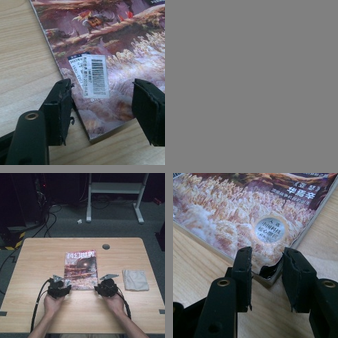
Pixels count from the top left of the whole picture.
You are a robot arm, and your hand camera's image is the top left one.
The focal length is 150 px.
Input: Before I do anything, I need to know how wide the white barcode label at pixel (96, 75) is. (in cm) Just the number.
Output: 1.7
